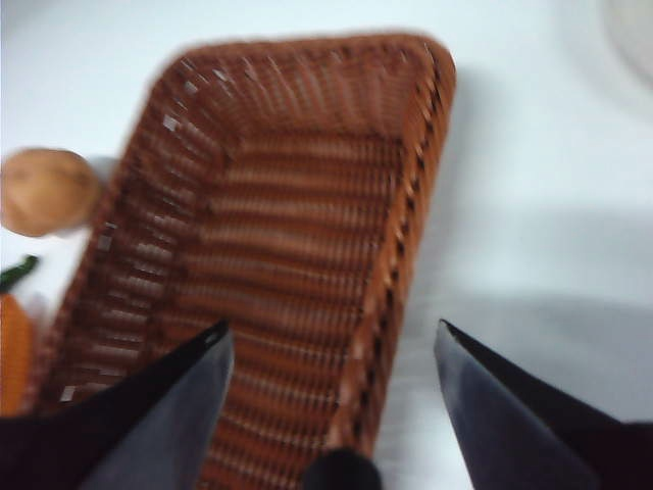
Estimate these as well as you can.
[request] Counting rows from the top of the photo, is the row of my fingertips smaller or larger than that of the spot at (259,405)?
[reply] smaller
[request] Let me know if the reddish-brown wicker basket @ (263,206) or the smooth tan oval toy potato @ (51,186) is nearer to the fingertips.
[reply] the reddish-brown wicker basket
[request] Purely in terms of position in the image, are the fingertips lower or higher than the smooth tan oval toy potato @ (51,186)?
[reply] lower
